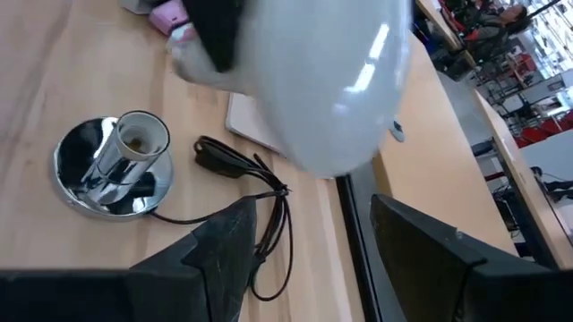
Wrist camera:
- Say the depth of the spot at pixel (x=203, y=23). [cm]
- 12 centimeters
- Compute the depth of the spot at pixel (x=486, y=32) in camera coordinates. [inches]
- 116 inches
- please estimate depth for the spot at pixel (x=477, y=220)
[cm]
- 79 centimeters
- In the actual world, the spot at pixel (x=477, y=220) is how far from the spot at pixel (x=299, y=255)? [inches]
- 26 inches
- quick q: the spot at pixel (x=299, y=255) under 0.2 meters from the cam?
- no
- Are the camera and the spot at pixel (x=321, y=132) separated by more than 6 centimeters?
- yes
